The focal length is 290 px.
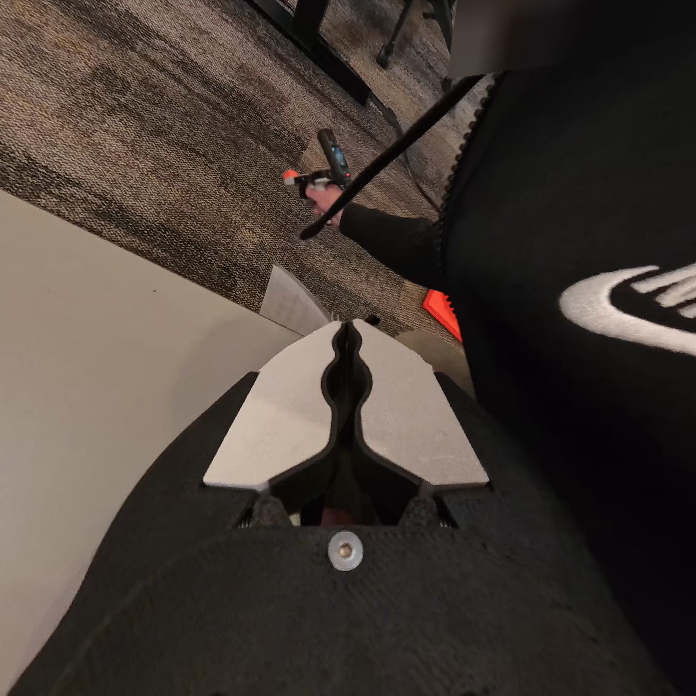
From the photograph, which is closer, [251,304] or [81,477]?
[81,477]

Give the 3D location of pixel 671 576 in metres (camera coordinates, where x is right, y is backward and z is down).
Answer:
(0.094, -0.085, 0.066)

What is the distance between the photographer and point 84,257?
99mm

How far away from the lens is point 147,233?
71.2cm

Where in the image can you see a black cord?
[376, 169]

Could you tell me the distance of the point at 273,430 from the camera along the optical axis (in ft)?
0.246

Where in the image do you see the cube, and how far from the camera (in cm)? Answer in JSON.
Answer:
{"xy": [289, 174], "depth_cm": 75.2}

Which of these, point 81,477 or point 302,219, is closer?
point 81,477

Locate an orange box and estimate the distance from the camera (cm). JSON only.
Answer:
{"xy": [442, 312], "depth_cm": 110.5}

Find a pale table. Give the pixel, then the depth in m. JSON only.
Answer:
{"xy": [94, 376], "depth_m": 0.097}

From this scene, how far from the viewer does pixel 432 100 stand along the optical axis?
4.313 feet

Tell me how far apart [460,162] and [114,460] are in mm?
256

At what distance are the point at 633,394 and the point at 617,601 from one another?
0.233ft

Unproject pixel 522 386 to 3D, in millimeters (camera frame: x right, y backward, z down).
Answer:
(73, -123, 16)

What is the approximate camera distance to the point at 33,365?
0.296 feet

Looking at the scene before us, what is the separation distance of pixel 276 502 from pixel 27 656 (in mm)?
95

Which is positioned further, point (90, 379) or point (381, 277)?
point (381, 277)

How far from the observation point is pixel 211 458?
0.068 metres

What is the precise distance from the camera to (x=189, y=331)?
0.112m

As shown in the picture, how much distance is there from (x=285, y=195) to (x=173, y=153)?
11.78 inches

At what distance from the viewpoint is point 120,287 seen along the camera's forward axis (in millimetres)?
103
